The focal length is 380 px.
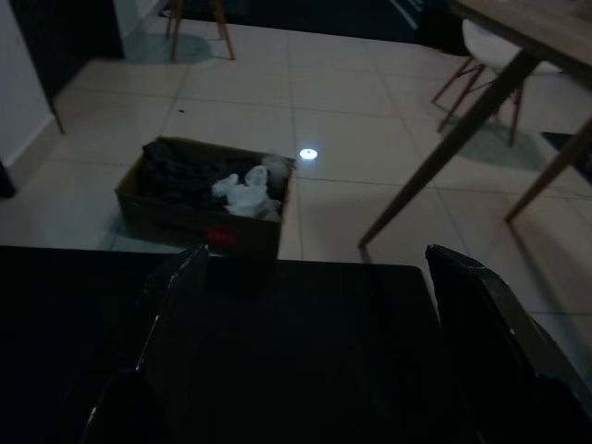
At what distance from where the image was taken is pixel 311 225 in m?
1.22

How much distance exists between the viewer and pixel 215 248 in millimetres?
1055

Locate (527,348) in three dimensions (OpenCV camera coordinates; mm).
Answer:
(42, 23, 68)

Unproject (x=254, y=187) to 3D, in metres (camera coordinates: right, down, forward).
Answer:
(-0.117, -0.089, 1.007)

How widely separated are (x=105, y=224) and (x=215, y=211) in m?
0.39

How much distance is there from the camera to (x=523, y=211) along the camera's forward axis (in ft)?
4.66

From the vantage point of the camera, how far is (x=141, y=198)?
95.7cm

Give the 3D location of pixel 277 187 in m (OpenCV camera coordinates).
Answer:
(-0.061, -0.098, 1.100)

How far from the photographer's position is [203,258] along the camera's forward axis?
0.11 metres

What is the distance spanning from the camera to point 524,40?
57.4 centimetres

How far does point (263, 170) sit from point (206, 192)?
0.17m

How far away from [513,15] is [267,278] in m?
0.79

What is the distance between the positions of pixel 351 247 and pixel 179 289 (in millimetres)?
1100

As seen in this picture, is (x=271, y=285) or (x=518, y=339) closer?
(x=518, y=339)

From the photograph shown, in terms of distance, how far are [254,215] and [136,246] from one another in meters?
0.36

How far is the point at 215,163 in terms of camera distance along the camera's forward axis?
3.535 ft

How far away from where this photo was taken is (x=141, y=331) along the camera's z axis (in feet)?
0.23

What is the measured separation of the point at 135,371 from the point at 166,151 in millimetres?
1112

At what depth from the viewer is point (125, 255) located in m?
1.03

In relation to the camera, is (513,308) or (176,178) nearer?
(513,308)

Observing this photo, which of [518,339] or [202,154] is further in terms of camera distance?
[202,154]
